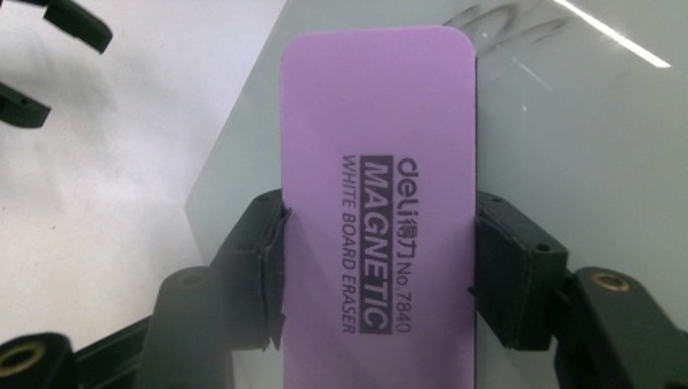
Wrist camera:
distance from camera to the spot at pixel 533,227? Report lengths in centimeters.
7.7 centimeters
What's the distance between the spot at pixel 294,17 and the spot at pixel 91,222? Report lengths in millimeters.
187 millimeters
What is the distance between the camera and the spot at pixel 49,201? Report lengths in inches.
9.1 inches
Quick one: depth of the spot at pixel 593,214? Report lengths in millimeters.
97 millimeters
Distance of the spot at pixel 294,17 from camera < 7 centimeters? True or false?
false
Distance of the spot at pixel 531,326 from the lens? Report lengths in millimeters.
73 millimeters
